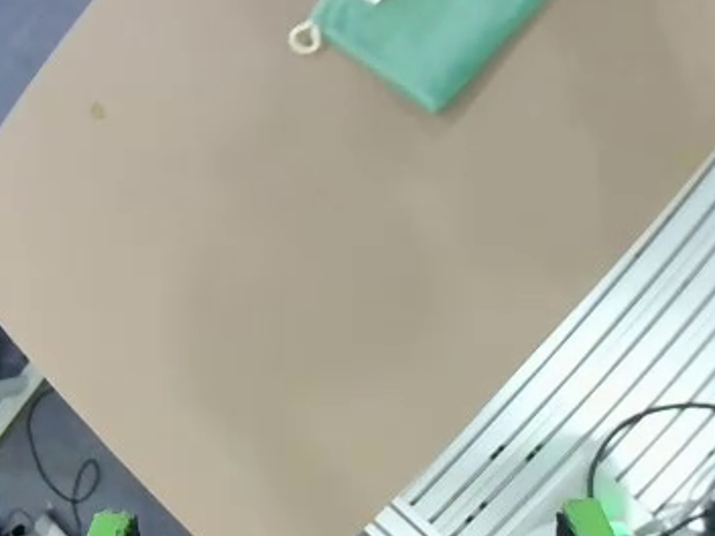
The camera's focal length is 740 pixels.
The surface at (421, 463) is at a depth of 662 mm.
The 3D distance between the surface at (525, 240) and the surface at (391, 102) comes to 178 mm.
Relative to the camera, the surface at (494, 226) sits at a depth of 655 mm.
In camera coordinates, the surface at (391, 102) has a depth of 678 mm.
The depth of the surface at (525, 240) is 648 mm.
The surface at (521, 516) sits 774 mm from the camera.
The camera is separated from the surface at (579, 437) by 762 mm.
